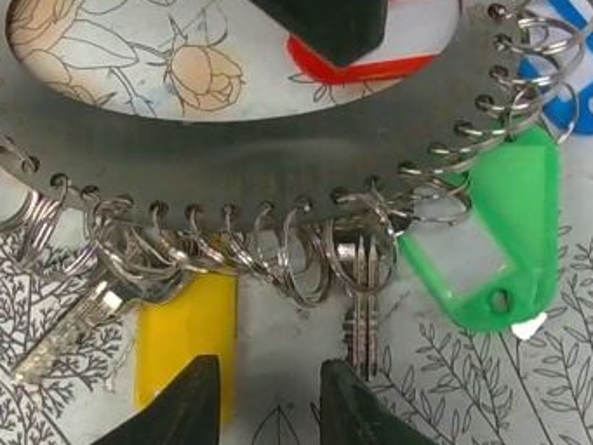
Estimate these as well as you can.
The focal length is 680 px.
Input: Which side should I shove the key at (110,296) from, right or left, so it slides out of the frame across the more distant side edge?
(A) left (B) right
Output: A
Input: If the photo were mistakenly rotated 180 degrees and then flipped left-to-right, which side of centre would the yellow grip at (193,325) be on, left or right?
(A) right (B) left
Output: B
